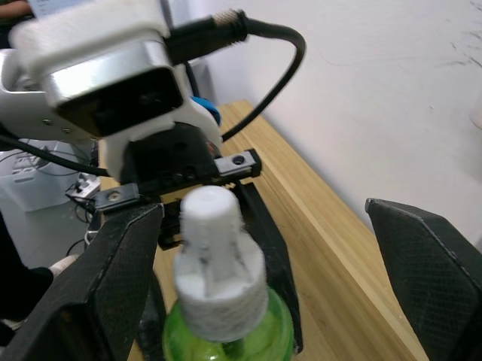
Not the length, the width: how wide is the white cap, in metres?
About 0.025 m
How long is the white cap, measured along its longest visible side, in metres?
About 0.043 m
